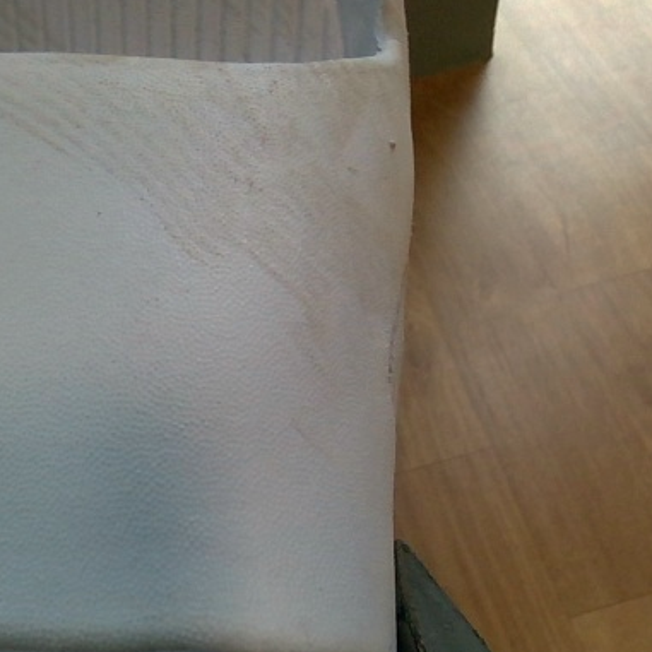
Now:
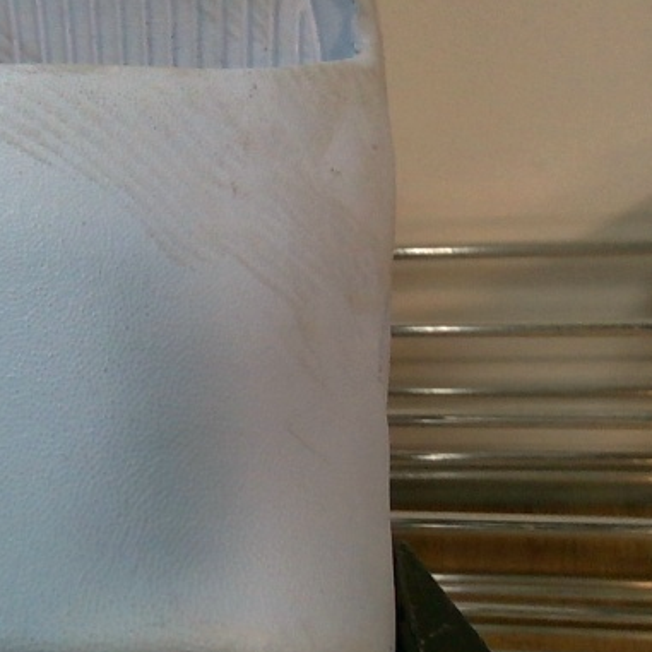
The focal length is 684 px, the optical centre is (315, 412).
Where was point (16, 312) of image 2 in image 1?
moved
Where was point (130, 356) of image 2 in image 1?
moved
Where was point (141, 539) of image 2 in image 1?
moved
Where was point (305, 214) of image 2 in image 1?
moved
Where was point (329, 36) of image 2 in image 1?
moved
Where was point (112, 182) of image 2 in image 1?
moved
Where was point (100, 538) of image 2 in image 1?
moved
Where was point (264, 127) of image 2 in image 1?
moved
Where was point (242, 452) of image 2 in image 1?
moved
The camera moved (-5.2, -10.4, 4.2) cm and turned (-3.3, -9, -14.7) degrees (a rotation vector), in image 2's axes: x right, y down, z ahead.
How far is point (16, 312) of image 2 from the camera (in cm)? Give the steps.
Same point in image 1: it moved, so can't triangulate
Depth by eye ≈ 7.1 cm
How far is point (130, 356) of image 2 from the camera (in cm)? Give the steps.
Same point in image 1: it moved, so can't triangulate
Depth by eye ≈ 7.1 cm
